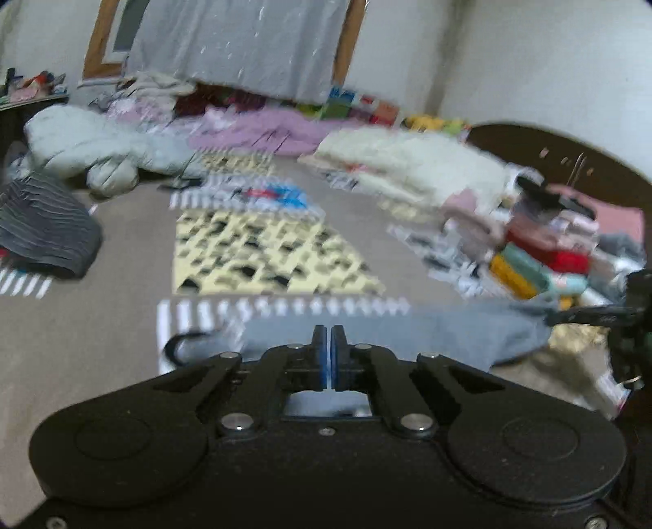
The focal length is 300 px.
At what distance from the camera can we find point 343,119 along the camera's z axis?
1.692 meters

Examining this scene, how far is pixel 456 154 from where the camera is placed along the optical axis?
43.27 inches

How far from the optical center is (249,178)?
798 millimetres

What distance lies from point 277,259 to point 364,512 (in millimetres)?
428

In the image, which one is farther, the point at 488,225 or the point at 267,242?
the point at 488,225

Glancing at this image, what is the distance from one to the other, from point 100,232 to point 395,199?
0.883m

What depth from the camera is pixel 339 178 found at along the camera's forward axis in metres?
1.078

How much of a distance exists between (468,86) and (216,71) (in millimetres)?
1524

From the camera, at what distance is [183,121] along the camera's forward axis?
1.041 metres

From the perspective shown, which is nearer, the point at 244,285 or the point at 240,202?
the point at 244,285

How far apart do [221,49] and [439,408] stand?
1.665m

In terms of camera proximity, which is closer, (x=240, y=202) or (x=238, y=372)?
(x=238, y=372)

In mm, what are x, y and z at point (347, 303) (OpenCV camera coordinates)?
(26, 55, 404)

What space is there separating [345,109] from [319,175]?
2.839 feet

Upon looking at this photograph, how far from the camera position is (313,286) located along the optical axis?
416 millimetres

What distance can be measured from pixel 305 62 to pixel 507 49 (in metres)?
1.225

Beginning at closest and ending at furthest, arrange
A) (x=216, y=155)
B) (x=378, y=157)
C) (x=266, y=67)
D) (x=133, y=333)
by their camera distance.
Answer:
(x=133, y=333)
(x=216, y=155)
(x=378, y=157)
(x=266, y=67)

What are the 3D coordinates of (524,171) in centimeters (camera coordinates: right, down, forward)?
(92.5, -42.6, 116.6)

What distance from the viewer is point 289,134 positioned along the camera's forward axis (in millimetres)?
1262

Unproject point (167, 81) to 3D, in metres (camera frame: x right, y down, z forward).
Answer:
(-0.729, -0.821, 1.058)

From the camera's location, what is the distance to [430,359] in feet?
0.301

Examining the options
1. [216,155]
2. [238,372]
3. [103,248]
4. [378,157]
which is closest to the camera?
[238,372]

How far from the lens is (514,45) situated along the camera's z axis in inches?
46.55
